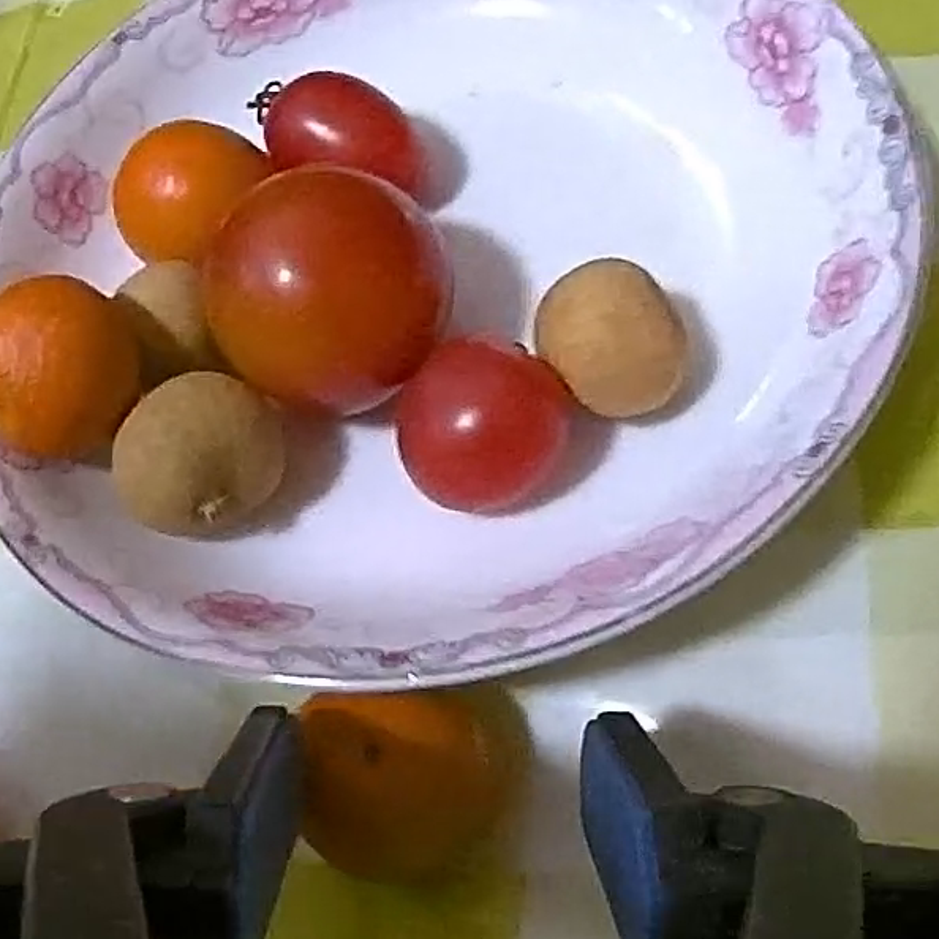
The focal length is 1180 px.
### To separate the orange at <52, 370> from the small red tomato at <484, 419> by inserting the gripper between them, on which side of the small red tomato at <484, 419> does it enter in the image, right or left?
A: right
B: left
B

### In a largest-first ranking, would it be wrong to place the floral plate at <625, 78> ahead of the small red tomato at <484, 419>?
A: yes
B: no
B

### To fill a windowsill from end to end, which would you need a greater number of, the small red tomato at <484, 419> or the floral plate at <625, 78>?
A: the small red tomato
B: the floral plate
A

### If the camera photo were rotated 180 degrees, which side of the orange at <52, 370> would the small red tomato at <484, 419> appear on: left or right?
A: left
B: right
A

